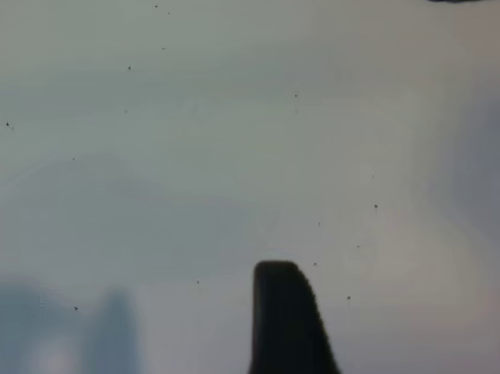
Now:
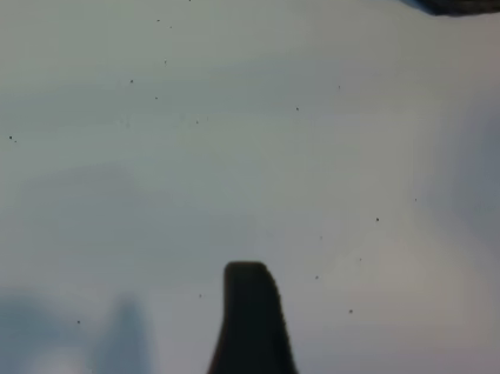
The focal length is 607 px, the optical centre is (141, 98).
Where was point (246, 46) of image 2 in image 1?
[244, 33]
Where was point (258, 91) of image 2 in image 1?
[256, 78]
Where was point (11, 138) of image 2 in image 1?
[7, 127]
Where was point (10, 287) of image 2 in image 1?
[7, 277]
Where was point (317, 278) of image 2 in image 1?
[316, 266]
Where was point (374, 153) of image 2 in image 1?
[374, 141]
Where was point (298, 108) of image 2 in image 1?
[297, 96]
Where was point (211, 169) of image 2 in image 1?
[209, 158]
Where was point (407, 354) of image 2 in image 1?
[406, 342]
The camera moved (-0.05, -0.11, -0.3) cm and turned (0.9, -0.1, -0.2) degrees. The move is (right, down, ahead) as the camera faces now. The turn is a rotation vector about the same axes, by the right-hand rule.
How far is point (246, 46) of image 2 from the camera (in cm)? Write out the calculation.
In image 1: (244, 33)
Lens distortion: small
Without the rotation = (244, 33) rotated by (-0.9, 0.1, 0.2) degrees = (245, 43)
Parallax in y = 43 - 46 = -3 px, too small to triangulate
Depth ≈ 36.7 cm
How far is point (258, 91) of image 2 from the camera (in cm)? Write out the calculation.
In image 1: (256, 78)
Lens distortion: small
Without the rotation = (256, 78) rotated by (-0.9, 0.1, 0.2) degrees = (257, 88)
Parallax in y = 88 - 91 = -3 px, too small to triangulate
Depth ≈ 35.1 cm
